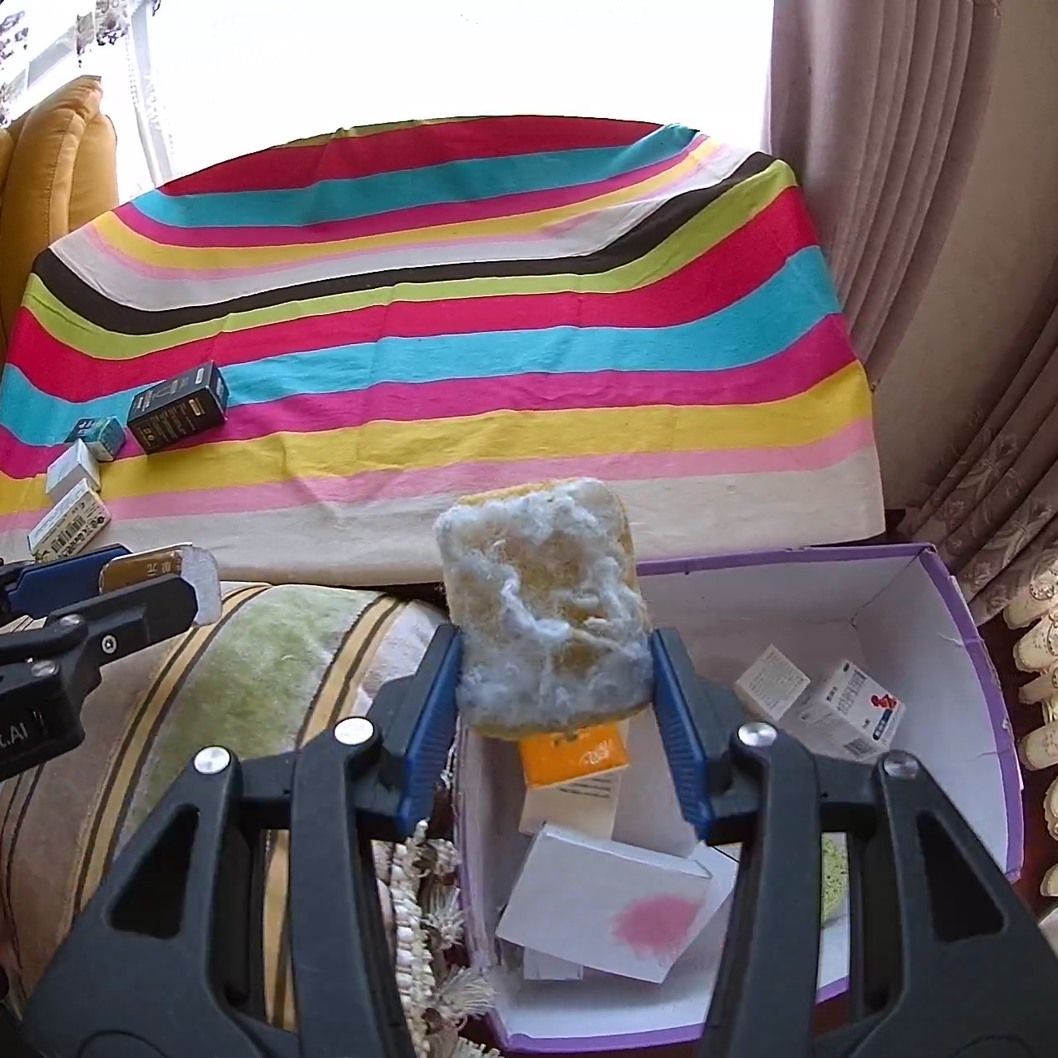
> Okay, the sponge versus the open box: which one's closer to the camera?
sponge
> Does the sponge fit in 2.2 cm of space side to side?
no
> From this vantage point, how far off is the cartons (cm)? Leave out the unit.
27.8
